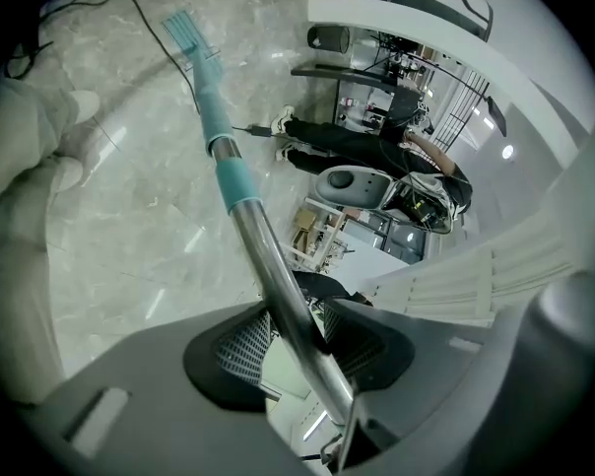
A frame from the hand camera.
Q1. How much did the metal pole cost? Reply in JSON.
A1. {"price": null, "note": "can't tell from the photo"}

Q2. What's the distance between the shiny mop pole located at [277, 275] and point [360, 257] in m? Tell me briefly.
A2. Estimated: 5.03 meters.

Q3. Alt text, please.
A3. A fisheye view of a gripper holding a metal pole with teal fittings over a pale, shiny floor, with people nearby.

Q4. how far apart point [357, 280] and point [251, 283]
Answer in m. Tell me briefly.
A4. Close to 3.61 meters.

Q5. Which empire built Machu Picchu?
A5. The Inca Empire

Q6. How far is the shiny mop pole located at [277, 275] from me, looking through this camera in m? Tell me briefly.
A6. Around 0.10 meters.

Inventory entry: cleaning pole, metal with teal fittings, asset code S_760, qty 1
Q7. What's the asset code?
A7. The asset code is S_760.

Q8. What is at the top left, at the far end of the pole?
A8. A teal head with comb-like teeth

